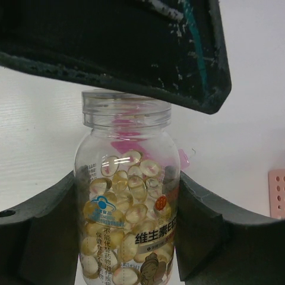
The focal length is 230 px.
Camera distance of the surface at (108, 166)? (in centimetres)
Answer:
Roughly 8.7 centimetres.
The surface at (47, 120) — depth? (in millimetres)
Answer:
Roughly 334 millimetres.
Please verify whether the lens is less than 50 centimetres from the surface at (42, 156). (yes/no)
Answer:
Yes.
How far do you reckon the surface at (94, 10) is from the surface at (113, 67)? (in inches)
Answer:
Roughly 0.6 inches.
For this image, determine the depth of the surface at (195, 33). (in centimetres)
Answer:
Roughly 6.8 centimetres.
